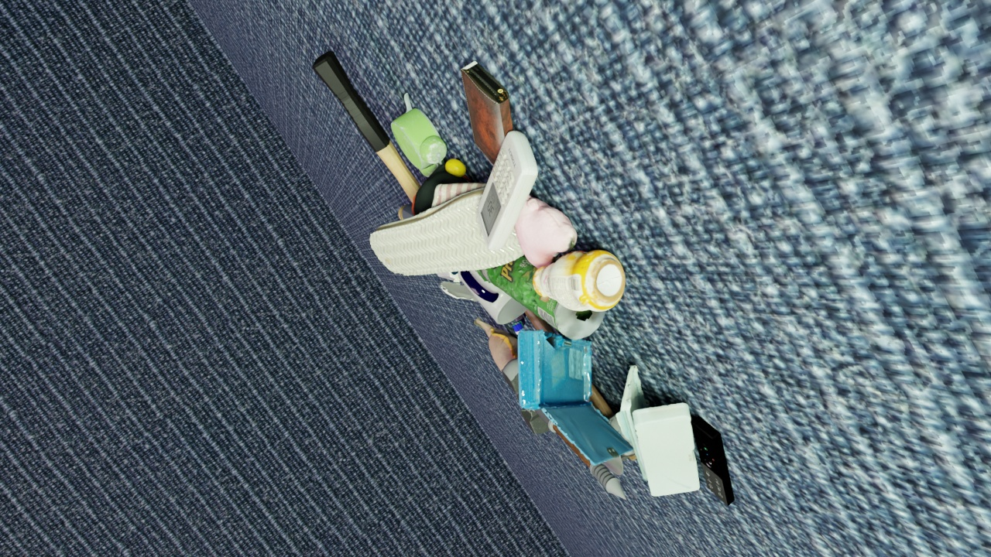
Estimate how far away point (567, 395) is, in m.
0.834
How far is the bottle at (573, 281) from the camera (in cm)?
75.2
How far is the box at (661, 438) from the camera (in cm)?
90.2
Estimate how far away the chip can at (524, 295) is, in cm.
90.0
